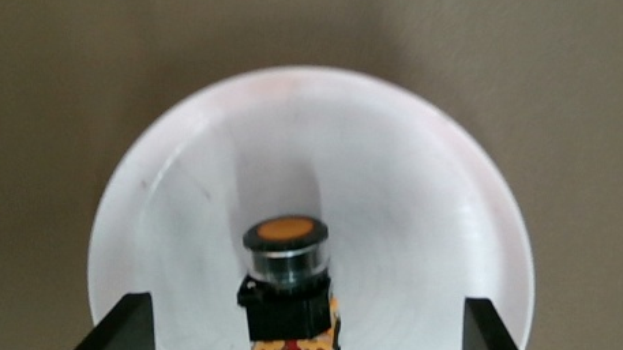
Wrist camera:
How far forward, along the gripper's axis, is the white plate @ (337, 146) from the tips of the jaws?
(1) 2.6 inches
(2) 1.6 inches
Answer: (1) 2.6 inches
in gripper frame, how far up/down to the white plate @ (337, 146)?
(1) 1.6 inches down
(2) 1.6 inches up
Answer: (2) 1.6 inches up
